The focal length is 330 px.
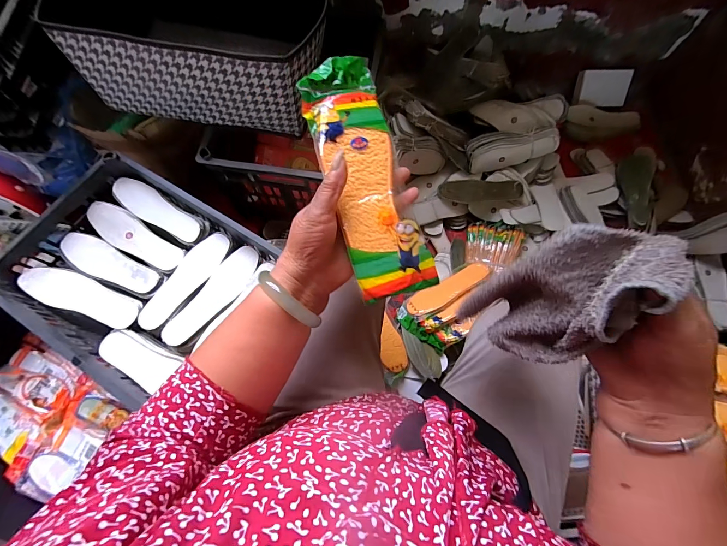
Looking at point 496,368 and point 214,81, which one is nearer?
point 496,368

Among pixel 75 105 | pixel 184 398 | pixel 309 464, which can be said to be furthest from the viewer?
pixel 75 105

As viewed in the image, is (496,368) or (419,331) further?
(419,331)

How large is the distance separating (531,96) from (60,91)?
1.15 meters

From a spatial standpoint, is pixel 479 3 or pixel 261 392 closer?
pixel 261 392

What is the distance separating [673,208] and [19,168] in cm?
170.5

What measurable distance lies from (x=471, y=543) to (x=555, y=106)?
102.3cm

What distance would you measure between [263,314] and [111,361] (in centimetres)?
48.4

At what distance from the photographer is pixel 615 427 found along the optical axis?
0.24 metres

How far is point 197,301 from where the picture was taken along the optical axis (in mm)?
635

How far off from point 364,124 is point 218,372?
0.27 m

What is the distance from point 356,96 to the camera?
1.070 ft

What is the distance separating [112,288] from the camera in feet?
2.10

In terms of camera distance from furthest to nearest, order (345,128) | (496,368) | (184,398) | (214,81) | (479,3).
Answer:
1. (479,3)
2. (214,81)
3. (496,368)
4. (345,128)
5. (184,398)

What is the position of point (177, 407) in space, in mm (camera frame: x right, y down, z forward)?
(-154, 111, 271)

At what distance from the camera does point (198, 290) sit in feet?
2.11

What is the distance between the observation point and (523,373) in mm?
403

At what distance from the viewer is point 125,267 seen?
25.64 inches

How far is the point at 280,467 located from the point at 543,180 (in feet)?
3.33

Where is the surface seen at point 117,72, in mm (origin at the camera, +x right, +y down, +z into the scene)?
(-440, -359, 585)

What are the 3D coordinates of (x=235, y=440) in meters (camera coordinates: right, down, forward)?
(-0.111, 0.146, 0.284)

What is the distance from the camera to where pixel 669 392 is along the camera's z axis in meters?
0.21

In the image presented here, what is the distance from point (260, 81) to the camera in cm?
57.5
